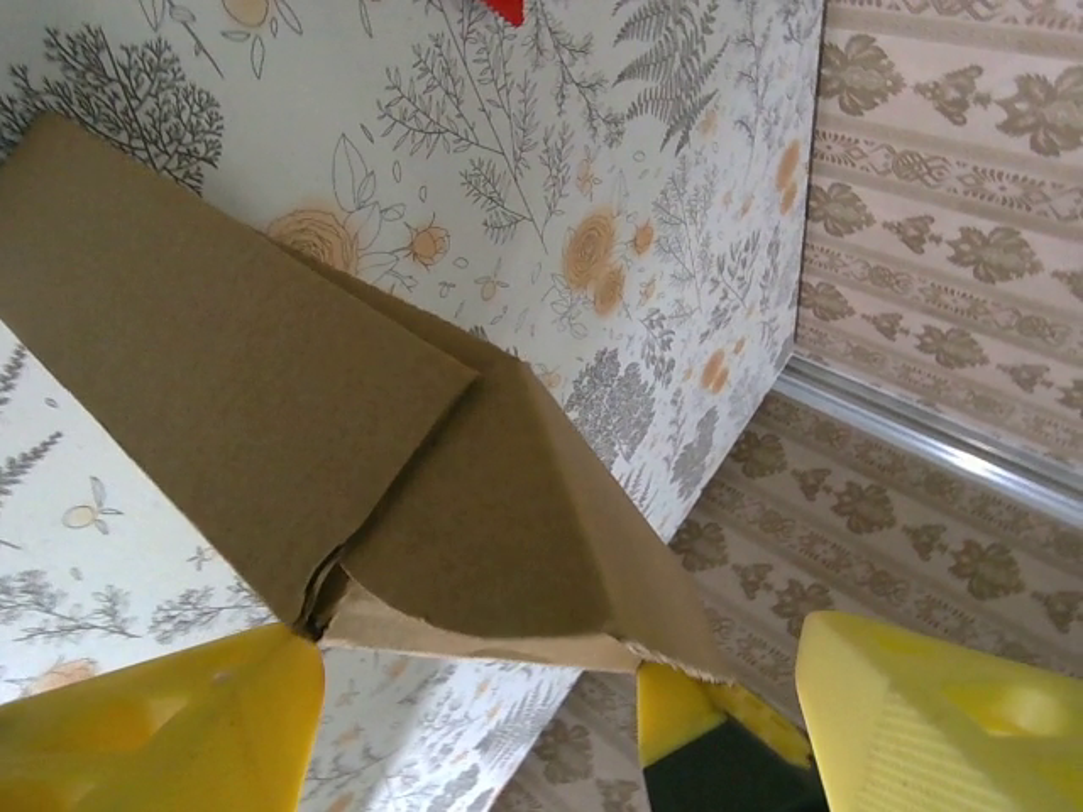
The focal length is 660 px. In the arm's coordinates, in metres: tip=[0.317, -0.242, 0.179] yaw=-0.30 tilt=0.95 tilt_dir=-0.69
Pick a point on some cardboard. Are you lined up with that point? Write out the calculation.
Cardboard: pixel (381, 469)
Spot straight below the gripper: (52, 281)
Offset right in the image ≈ -0.004 m
Offset up in the image ≈ 0.022 m, ignoring height (the point only appears below the landing spot because of the viewpoint)
Image right, in the arm's axes = (cos(yaw), sin(yaw)) = (cos(-0.30), sin(-0.30)) = (0.955, -0.296)
Image up, in the arm's axes = (-sin(yaw), cos(yaw)) = (0.296, 0.955)
Move = offset right * image right + offset up * image up = -0.004 * (0.955, -0.296) + 0.022 * (0.296, 0.955) = (0.003, 0.022) m
Target = tip + move = (0.317, -0.242) + (0.003, 0.022) = (0.320, -0.220) m
Distance to move = sqrt(0.003^2 + 0.022^2) = 0.022 m
Lined up (within 0.02 m)? 0.022 >= 0.02, so no
